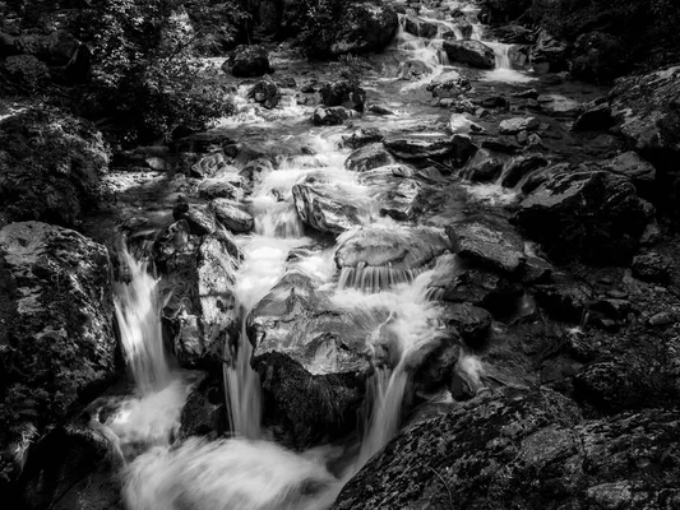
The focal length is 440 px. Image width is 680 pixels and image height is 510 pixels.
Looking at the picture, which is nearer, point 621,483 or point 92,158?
point 621,483

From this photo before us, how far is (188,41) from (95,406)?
27.6 ft

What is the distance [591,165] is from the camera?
26.3ft

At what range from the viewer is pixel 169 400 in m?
6.18

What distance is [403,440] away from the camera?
4.07m

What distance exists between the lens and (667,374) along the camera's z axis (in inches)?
194

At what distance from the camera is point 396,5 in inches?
837

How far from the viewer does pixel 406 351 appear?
598 cm

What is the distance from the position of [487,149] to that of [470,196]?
1.69 metres

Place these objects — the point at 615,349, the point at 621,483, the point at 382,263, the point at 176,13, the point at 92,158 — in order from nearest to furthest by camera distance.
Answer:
1. the point at 621,483
2. the point at 615,349
3. the point at 382,263
4. the point at 92,158
5. the point at 176,13

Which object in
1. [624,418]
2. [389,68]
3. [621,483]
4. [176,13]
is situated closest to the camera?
[621,483]

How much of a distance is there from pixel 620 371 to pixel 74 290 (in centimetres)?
690

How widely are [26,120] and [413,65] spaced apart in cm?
1288

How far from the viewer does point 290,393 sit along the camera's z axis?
555 centimetres

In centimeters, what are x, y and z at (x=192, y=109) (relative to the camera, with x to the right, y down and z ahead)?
(-362, -358, 1072)

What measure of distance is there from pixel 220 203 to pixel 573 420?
7152 millimetres

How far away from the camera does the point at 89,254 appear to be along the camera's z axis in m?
6.55

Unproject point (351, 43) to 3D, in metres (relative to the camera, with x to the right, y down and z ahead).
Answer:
(0.47, -8.60, 17.71)

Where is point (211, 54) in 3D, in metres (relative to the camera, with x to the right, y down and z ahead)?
(-5.07, -7.92, 17.24)

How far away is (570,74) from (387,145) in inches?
312

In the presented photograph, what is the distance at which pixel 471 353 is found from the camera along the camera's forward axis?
6064 mm

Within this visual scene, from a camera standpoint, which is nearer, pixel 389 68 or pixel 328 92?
pixel 328 92

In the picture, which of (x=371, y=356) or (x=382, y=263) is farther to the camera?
(x=382, y=263)
